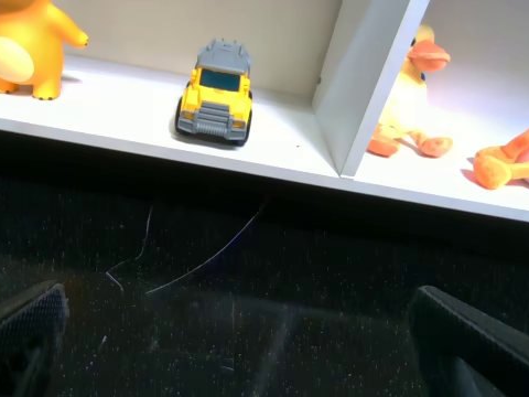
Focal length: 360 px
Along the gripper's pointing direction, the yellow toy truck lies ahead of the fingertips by 21.4 cm.
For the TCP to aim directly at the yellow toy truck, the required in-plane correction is 1.4 cm to the left and 1.2 cm up.
